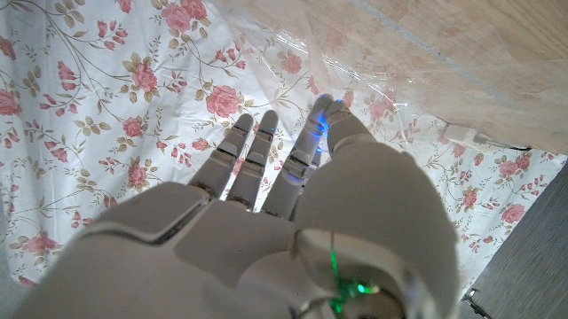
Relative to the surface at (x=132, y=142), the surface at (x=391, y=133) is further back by 113 millimeters.
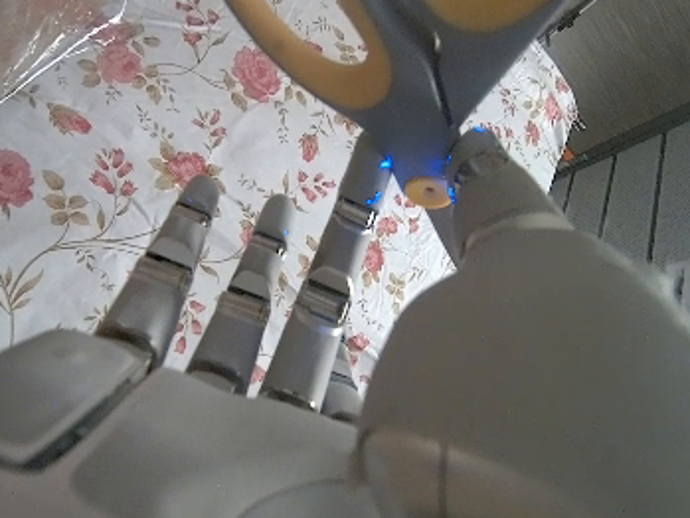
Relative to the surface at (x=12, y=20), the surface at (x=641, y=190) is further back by 1437 millimeters.
